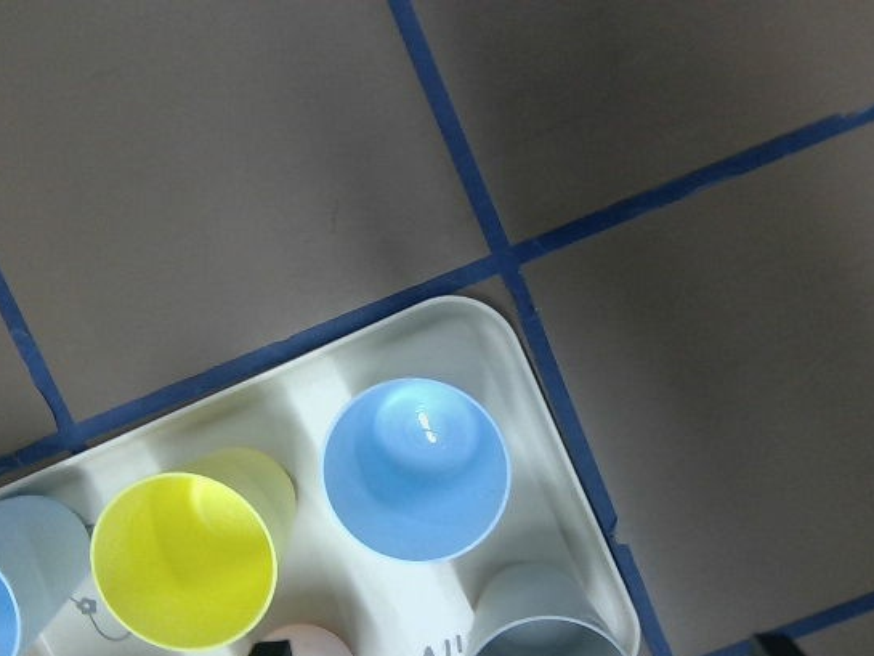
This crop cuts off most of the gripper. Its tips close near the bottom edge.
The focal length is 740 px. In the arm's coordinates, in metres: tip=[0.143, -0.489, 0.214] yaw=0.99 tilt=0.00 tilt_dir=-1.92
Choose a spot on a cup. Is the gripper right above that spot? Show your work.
Cup: at (13, 554)
Spot straight below the gripper: (492, 484)
Offset right in the image ≈ -0.202 m
Offset up in the image ≈ -0.026 m
Image right, in the arm's axes = (cos(yaw), sin(yaw)) = (cos(0.99), sin(0.99)) = (0.549, 0.836)
Image up, in the arm's axes = (-sin(yaw), cos(yaw)) = (-0.836, 0.549)
Move = offset right * image right + offset up * image up = -0.202 * (0.549, 0.836) + (-0.026) * (-0.836, 0.549) = (-0.089, -0.183) m
New position = tip + move = (0.143, -0.489) + (-0.089, -0.183) = (0.054, -0.672) m
Distance to move = sqrt((-0.089)^2 + (-0.183)^2) = 0.203 m
Lined up (within 0.02 m)? 0.203 >= 0.02, so no
